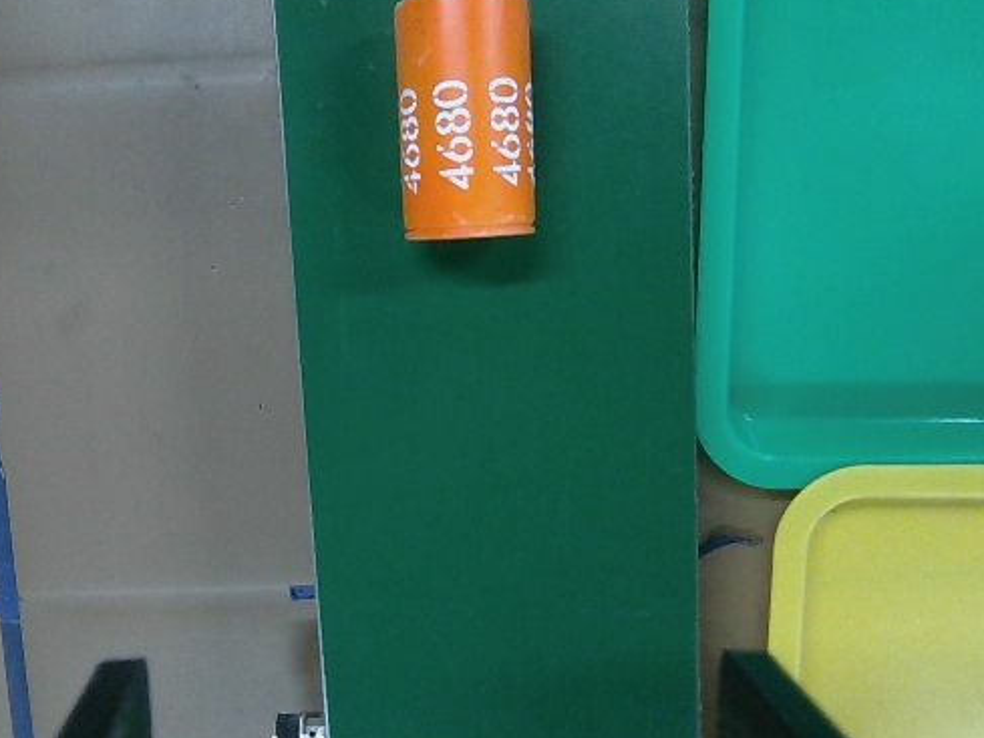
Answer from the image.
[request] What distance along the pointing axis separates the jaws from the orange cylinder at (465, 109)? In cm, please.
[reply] About 15.4 cm
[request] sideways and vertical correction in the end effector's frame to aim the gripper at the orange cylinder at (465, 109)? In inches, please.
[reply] 0.9 in right; 4.7 in up
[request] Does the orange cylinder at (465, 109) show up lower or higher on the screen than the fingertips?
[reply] Higher
